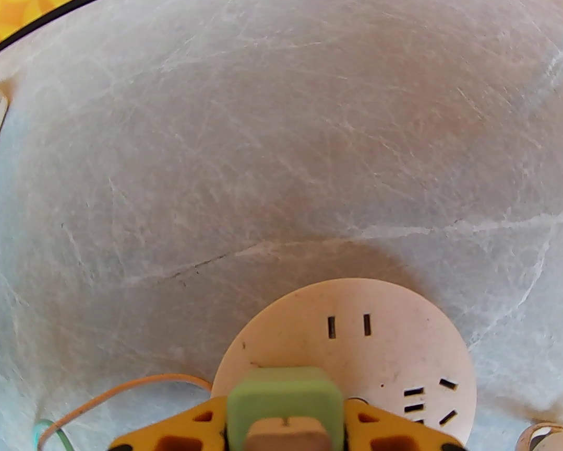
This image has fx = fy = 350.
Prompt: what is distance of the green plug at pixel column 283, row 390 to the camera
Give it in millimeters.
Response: 68 millimetres

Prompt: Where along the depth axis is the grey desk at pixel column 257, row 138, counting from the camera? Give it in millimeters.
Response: 166 millimetres

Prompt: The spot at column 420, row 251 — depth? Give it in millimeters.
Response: 149 millimetres

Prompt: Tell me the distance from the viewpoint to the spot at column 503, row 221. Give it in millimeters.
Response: 151 millimetres

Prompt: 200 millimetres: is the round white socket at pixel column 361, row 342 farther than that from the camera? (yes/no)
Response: no

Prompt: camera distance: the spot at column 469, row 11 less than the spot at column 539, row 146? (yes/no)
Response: no

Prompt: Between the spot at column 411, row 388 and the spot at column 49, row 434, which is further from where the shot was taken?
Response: the spot at column 49, row 434

